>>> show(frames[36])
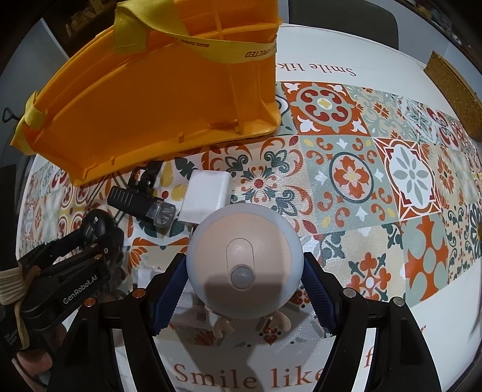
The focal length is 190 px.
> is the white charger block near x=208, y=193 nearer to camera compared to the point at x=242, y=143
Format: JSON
{"estimate": true}
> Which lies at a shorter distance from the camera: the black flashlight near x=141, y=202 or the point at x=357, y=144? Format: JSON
{"estimate": "black flashlight near x=141, y=202"}
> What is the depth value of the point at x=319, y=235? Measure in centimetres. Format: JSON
{"estimate_cm": 14.6}
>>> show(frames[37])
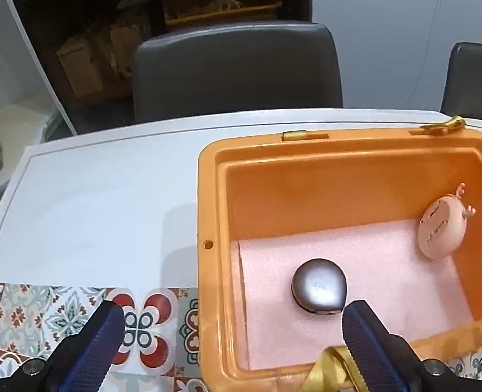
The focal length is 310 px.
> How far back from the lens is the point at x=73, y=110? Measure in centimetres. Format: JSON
{"estimate_cm": 101.9}
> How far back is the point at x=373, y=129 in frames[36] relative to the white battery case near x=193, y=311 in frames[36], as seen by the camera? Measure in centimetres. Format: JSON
{"estimate_cm": 3.8}
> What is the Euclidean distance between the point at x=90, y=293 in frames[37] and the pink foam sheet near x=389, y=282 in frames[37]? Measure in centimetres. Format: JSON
{"estimate_cm": 35.0}
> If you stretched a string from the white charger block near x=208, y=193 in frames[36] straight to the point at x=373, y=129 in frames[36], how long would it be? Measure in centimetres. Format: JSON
{"estimate_cm": 20.5}
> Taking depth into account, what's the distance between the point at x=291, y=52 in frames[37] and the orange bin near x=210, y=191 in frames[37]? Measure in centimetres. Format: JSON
{"estimate_cm": 39.7}
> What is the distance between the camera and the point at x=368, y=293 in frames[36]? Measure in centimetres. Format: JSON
{"estimate_cm": 12.5}
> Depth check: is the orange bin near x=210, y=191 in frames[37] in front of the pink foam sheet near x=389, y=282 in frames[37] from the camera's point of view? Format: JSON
{"estimate": true}
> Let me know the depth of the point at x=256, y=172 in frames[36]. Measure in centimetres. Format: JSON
{"estimate_cm": 16.9}
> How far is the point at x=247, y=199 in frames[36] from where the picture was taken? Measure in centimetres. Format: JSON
{"estimate_cm": 16.2}
